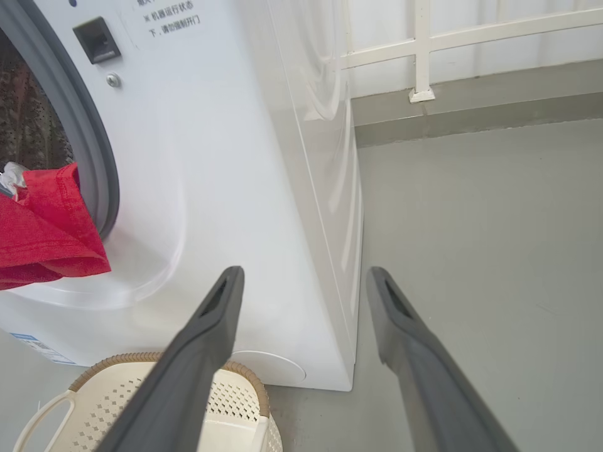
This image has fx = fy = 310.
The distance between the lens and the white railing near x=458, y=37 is 84 centimeters.
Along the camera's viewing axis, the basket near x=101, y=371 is 40 centimeters out.
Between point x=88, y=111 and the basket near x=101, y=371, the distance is 36 centimeters.
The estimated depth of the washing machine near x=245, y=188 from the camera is 21 centimeters.
